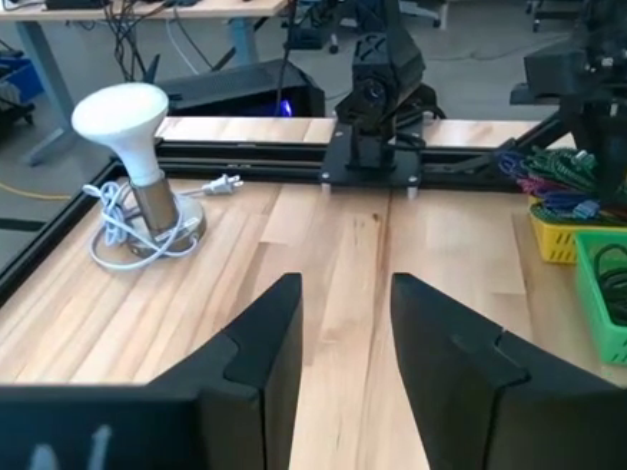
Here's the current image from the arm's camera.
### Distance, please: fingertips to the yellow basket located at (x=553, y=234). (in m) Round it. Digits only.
0.39

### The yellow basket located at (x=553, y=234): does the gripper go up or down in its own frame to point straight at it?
down

